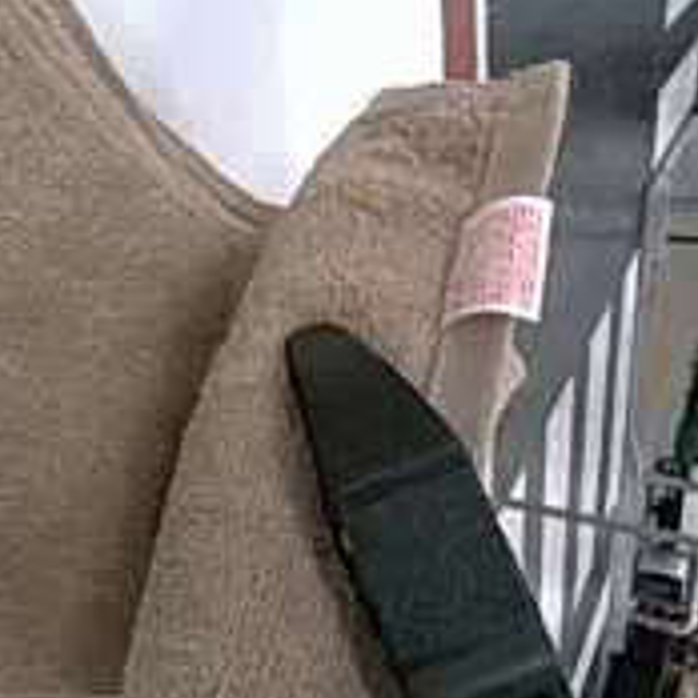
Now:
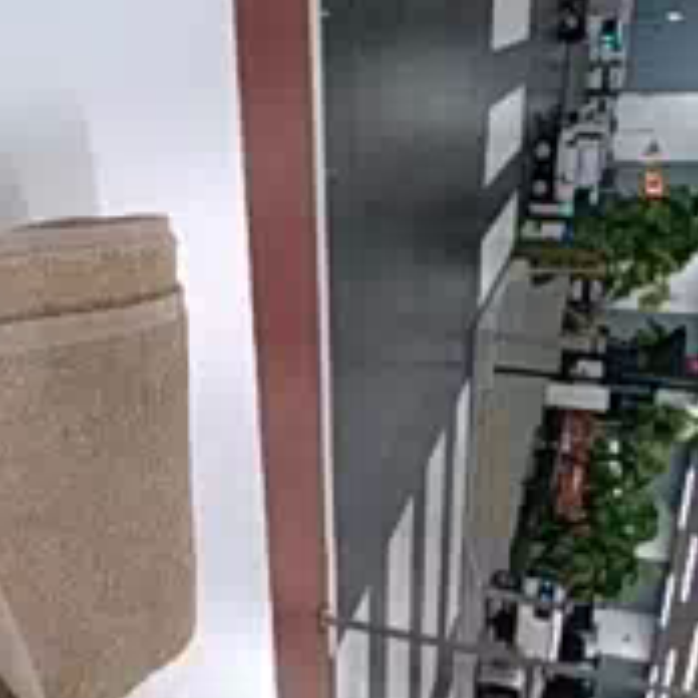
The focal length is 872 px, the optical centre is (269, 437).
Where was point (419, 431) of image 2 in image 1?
[578, 308]
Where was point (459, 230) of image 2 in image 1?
[630, 85]
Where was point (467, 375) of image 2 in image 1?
[636, 246]
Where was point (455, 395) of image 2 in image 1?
[622, 267]
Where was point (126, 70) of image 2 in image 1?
out of view
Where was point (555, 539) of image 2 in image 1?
out of view
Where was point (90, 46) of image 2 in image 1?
out of view
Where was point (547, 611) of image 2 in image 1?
out of view
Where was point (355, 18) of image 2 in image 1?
out of view
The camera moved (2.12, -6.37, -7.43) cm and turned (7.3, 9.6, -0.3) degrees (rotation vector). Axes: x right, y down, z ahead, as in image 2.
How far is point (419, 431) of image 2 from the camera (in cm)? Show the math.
Match in image 1: (578, 308)
Lens distortion: small
Corrected for the turn = (578, 308) rotated by (-7.3, -9.6, 0.3) degrees = (419, 425)
Shift in y = 425 - 431 = -6 px, too small to triangulate
Estimated depth ≈ 532.1 cm
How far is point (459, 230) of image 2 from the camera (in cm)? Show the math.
Match in image 1: (630, 85)
Lens distortion: small
Corrected for the turn = (630, 85) rotated by (-7.3, -9.6, 0.3) degrees = (459, 224)
Shift in y = 224 - 230 = -6 px, too small to triangulate
Estimated depth ≈ 587.2 cm
